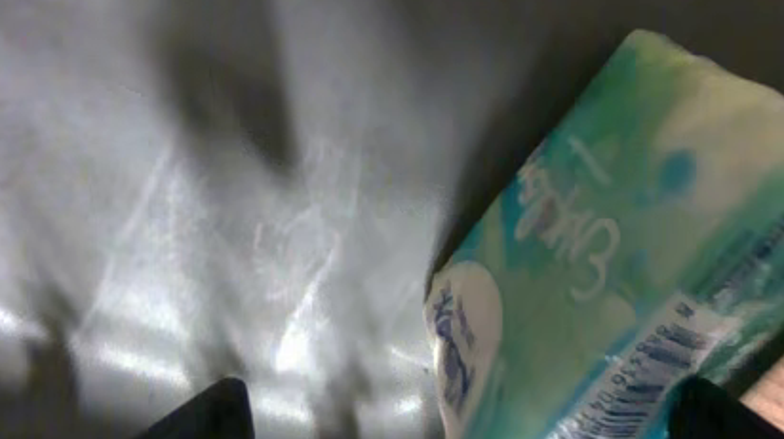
For the fingers to line up with the teal packet at <657, 202>, the hand should shift 30 mm right.
In the end effector's frame, the teal packet at <657, 202>'s up/down displacement from the approach line is 32 mm up.
